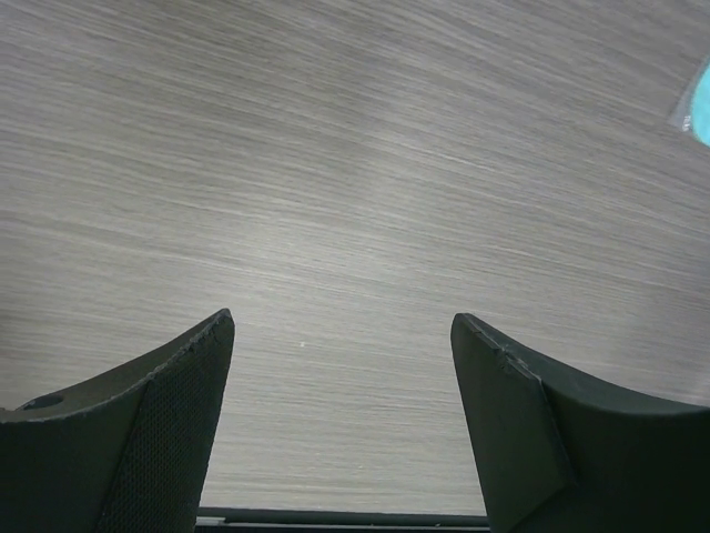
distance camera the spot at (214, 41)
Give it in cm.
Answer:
23.2
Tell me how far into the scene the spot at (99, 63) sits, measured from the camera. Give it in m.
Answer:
0.225
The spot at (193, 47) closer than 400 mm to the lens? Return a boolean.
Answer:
true
